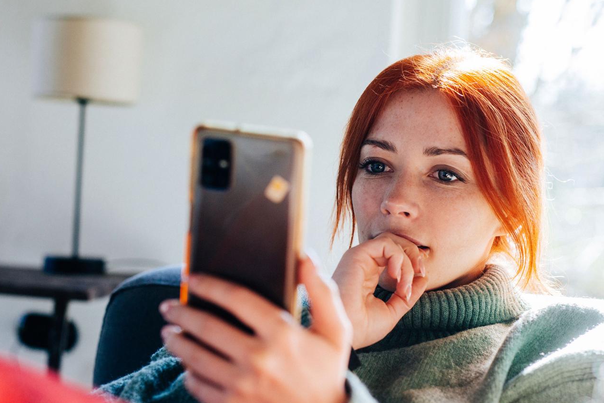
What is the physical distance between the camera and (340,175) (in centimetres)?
108

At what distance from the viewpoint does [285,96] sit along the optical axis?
2405mm

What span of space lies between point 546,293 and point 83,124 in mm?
1607

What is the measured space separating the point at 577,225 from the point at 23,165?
6.14ft

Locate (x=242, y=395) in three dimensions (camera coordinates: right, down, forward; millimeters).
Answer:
(-38, 125, 477)

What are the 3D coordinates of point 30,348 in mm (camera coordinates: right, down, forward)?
(-956, 517, 2580)

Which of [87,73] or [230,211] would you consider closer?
[230,211]

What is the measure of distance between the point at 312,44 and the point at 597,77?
87 cm

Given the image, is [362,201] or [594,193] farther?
[594,193]

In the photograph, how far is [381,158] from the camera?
903mm

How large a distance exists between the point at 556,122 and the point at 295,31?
0.86 m

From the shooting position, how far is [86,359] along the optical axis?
99.9 inches

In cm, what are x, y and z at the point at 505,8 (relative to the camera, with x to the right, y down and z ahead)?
(63, -60, 240)

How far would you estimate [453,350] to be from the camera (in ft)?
2.61

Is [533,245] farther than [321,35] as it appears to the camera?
No

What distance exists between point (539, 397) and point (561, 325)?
135 millimetres

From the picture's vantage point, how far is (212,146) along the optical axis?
54cm

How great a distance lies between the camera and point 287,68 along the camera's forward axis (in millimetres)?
2407

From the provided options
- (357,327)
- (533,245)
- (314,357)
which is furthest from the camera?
(533,245)

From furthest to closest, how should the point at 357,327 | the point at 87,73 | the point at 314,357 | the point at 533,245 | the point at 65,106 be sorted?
the point at 65,106, the point at 87,73, the point at 533,245, the point at 357,327, the point at 314,357

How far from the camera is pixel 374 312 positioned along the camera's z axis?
823mm

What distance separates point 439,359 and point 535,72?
1773 millimetres

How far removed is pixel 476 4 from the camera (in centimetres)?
243
